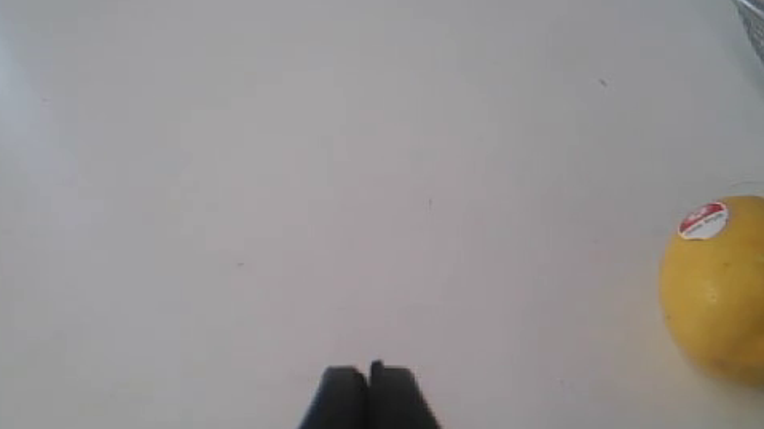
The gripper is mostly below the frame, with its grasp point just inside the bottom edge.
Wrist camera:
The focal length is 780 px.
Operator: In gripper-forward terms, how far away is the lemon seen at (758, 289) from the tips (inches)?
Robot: about 5 inches
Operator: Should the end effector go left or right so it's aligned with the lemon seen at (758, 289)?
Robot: right
